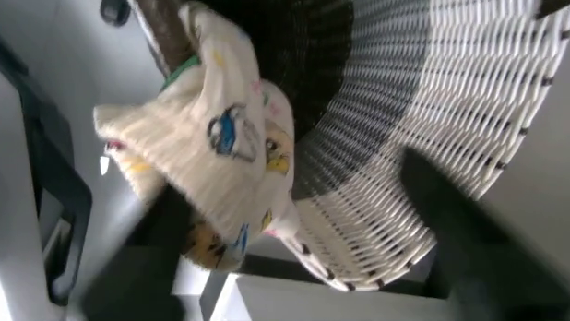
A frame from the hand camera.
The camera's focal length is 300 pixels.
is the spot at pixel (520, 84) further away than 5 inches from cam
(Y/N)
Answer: Y.
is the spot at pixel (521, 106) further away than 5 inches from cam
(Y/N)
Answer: Y.
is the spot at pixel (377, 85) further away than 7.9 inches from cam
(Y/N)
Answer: Y.
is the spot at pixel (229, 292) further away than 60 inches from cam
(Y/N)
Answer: N.
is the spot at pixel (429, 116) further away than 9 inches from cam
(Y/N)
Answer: Y.
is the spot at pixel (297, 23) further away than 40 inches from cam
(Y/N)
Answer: N.
